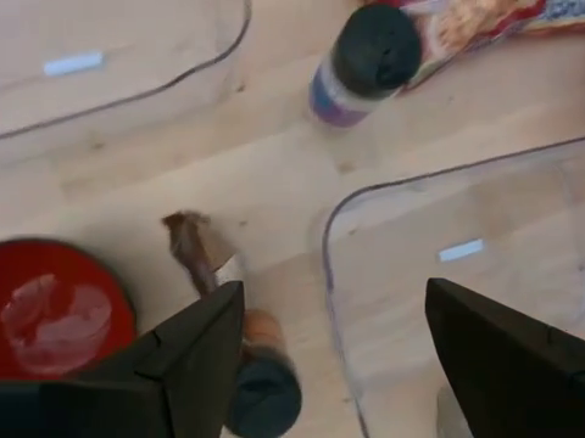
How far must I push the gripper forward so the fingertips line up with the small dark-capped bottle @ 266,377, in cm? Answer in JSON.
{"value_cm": 6.7}
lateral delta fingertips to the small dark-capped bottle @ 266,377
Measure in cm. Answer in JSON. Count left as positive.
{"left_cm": 2.6}
